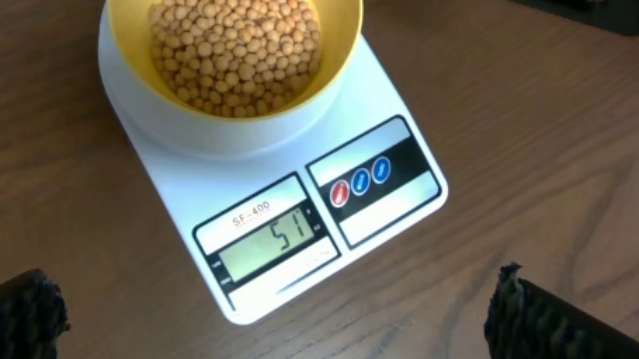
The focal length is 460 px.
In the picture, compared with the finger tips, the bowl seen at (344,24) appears higher.
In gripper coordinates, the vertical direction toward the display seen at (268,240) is down.
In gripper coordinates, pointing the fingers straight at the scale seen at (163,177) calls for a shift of 6.2 cm left and 5.4 cm down.
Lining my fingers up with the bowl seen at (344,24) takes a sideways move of 3.4 cm right.
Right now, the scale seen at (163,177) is 16.7 cm from the gripper tips.
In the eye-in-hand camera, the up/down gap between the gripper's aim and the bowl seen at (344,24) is 2.5 cm up.
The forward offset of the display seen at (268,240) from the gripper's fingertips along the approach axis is 13.4 cm.
